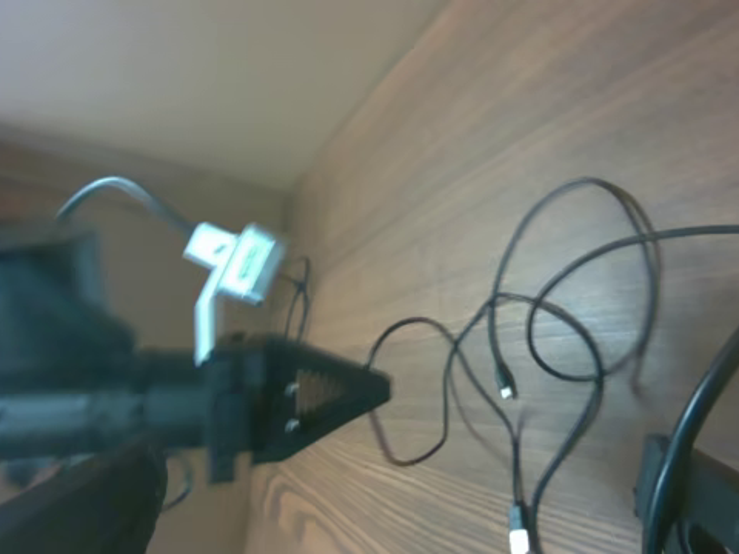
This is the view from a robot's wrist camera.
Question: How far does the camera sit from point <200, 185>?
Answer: 1.066 m.

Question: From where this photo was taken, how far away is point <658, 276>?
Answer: 0.273 m.

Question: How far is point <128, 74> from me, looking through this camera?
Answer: 0.773 m.

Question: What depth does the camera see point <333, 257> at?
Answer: 0.782 m.

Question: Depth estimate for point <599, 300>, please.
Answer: 0.308 m.

